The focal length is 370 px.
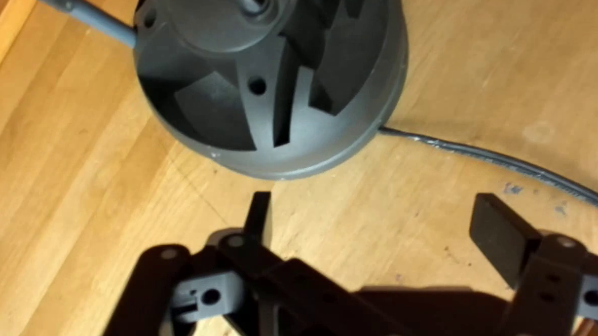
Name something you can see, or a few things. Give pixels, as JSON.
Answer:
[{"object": "grey stick", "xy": [93, 21]}]

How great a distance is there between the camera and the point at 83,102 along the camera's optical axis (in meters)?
0.30

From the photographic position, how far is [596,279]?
0.11 meters

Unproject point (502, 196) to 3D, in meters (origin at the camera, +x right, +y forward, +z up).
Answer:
(0.119, 0.217, -0.017)

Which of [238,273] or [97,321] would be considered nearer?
[238,273]

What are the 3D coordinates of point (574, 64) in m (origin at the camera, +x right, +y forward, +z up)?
(0.161, 0.216, 0.061)

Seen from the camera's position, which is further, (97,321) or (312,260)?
(97,321)

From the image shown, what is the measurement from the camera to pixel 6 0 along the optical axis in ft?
1.01

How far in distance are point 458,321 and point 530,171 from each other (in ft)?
0.53

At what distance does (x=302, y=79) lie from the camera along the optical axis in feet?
0.59

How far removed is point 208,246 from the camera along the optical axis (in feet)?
0.39

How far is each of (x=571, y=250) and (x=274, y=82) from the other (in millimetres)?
129

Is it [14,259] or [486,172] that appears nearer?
[486,172]

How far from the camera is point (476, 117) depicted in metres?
0.23

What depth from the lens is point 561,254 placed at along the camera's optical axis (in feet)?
0.36

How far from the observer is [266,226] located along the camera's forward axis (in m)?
0.14

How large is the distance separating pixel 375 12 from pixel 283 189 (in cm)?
12.2

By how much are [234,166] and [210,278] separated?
103 millimetres
